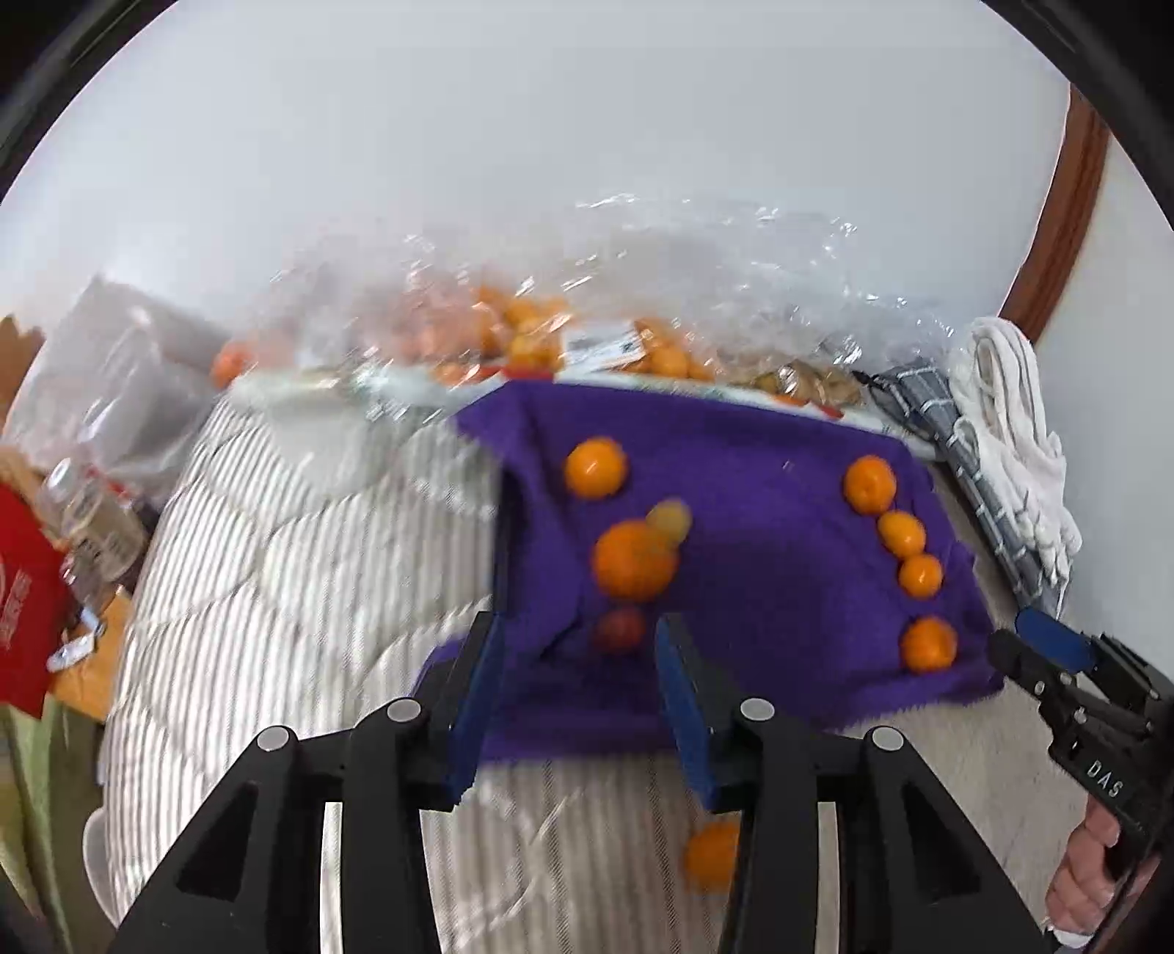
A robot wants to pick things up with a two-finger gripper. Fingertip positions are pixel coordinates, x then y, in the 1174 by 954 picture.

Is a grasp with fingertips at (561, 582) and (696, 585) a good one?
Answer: Yes

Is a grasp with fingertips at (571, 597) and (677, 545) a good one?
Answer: Yes

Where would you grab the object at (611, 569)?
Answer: [[568, 596], [688, 558]]

